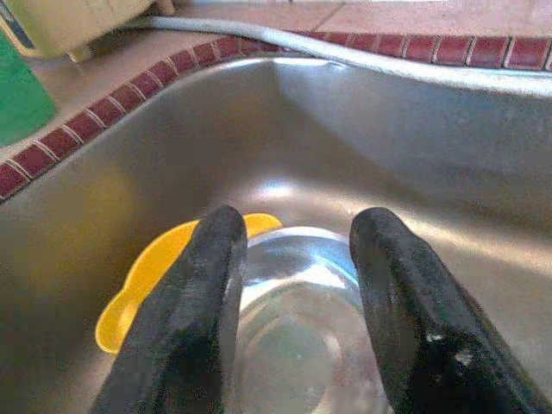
1. Q: distance between the point at [12, 254] and the point at [273, 51], in meters?
Around 0.218m, point to point.
2. Need depth of the point at [12, 254] from the camera. Use meters.
0.206m.
3. Please tell me the depth of the point at [273, 51] as seen from the camera. Use meters.
Estimated at 0.257m.
4. distance from the point at [440, 227] to the point at [254, 86], in meters?
About 0.183m.
5. What's the 3D distance the point at [533, 354] to the point at [542, 65], in meters?
approx 0.173m
6. At what distance from the camera does the point at [533, 354] appear, in meters?
Around 0.217m.
7. What's the distance from my viewpoint to the point at [254, 86], in meters?
0.272m from the camera.
8. Which one's nearer, the point at [39, 332] or the point at [542, 65]?
The point at [542, 65] is closest.
